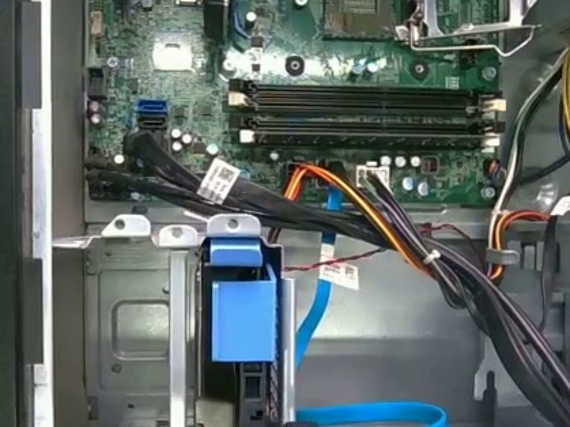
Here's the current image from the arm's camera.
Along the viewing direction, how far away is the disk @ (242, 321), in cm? about 17.4 centimeters
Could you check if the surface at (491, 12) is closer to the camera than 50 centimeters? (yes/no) yes
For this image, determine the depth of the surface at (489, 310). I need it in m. about 0.254 meters
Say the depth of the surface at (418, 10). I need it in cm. about 32.8 centimeters
